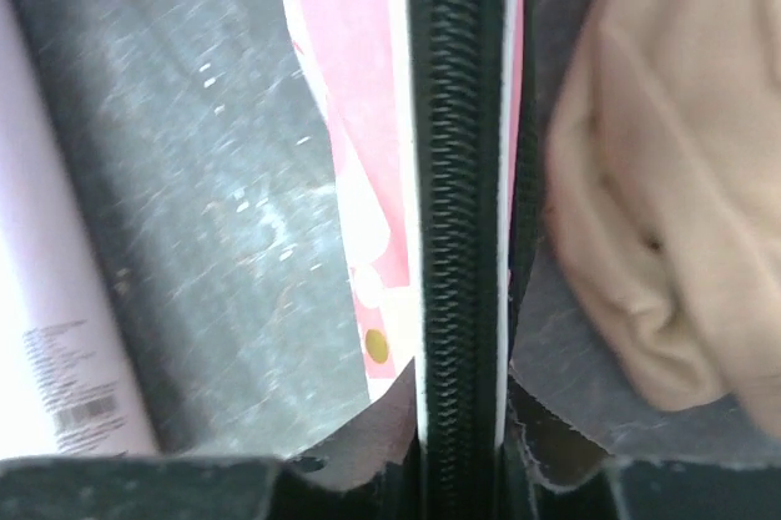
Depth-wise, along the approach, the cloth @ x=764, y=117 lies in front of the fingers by 7.3 centimetres.
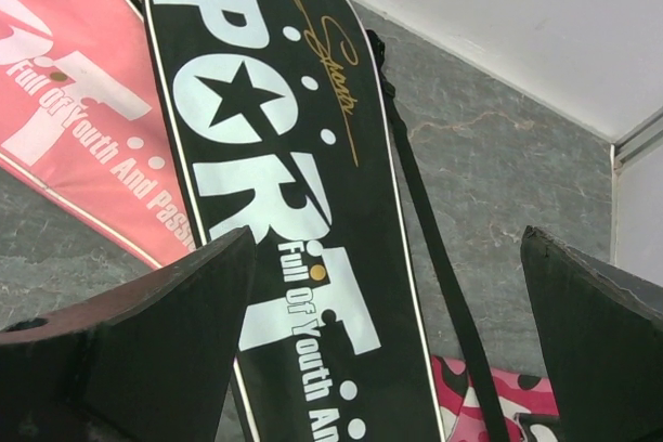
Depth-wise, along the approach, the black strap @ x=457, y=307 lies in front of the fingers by 10.5 centimetres.
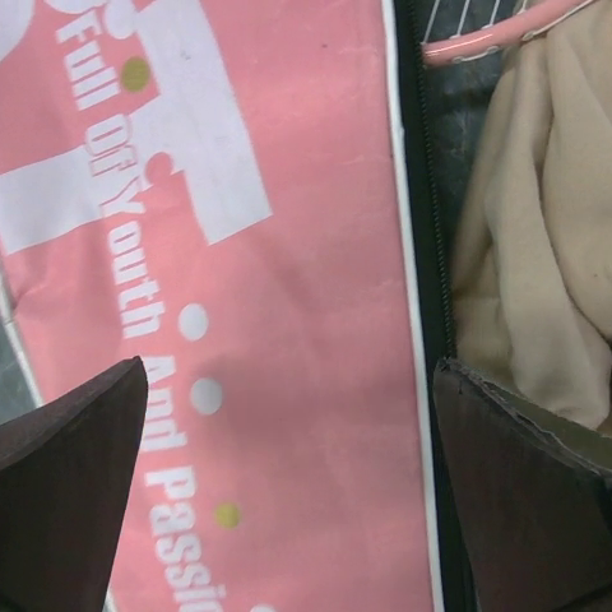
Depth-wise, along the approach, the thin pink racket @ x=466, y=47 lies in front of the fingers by 7.6 centimetres.
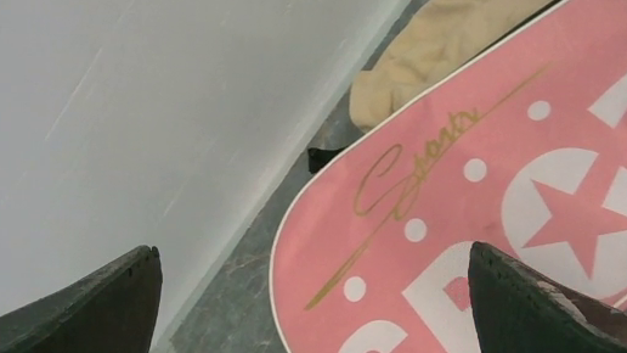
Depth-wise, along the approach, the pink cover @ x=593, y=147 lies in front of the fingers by 16.9 centimetres.
